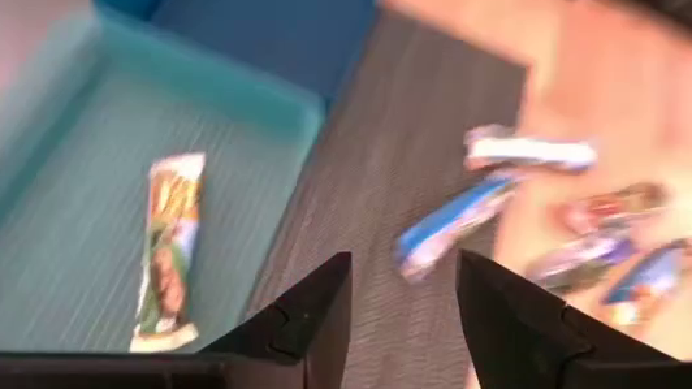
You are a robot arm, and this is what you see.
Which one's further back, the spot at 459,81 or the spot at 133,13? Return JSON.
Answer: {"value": "spot at 459,81"}
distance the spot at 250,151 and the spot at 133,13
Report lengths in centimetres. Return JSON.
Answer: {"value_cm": 15}
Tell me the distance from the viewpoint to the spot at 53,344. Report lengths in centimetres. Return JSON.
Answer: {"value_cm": 28}
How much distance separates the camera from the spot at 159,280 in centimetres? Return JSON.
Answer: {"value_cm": 29}
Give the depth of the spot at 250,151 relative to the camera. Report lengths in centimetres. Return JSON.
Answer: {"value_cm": 35}
